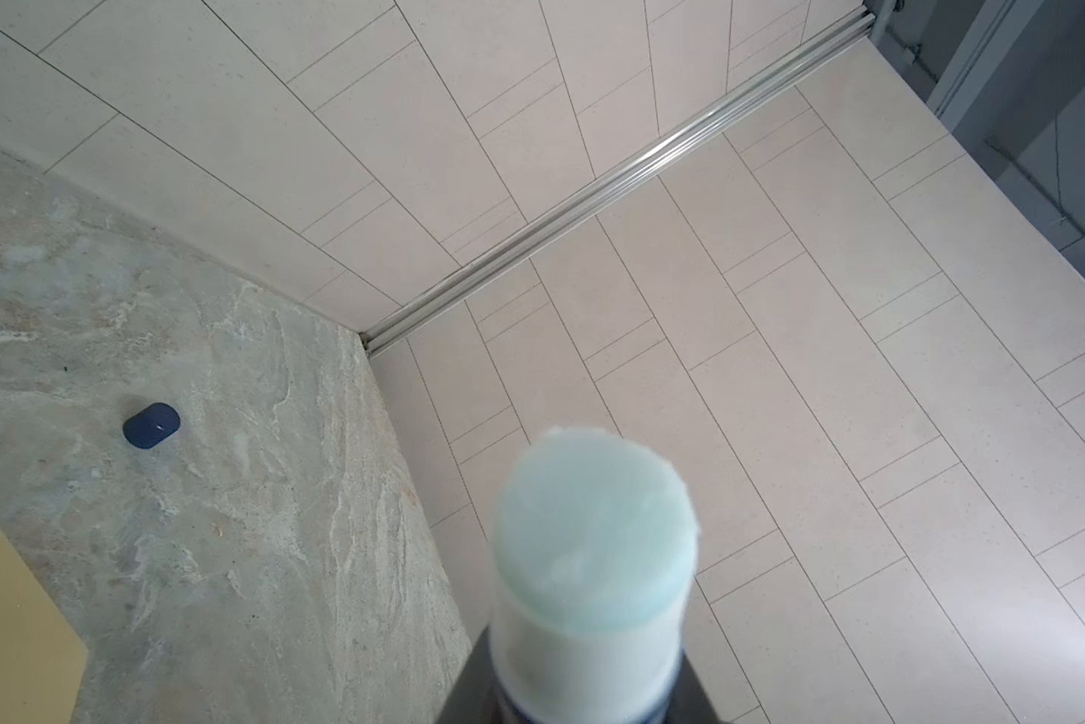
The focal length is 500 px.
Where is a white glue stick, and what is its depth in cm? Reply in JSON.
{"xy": [595, 524], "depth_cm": 5.6}
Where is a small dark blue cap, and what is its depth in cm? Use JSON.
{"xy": [154, 420], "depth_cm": 38.0}
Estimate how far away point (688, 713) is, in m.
0.07
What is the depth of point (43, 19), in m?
0.38
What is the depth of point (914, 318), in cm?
70.6
